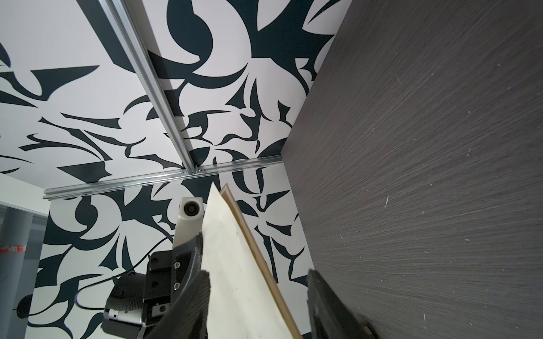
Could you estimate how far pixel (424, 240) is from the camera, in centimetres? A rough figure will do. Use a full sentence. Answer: The range from the camera to pixel (424, 240) is 28 centimetres.
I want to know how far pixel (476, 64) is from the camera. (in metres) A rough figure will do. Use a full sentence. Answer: The z-distance from the camera to pixel (476, 64) is 0.20 metres.
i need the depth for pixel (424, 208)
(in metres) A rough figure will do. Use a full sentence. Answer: Pixel (424, 208) lies at roughly 0.28 metres from the camera.
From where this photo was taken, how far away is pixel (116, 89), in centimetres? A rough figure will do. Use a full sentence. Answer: From the viewpoint of this photo, pixel (116, 89) is 43 centimetres away.
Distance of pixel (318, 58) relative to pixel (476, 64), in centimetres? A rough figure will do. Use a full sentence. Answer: The Euclidean distance from pixel (476, 64) to pixel (318, 58) measures 33 centimetres.
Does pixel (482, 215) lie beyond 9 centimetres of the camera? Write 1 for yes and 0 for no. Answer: 1
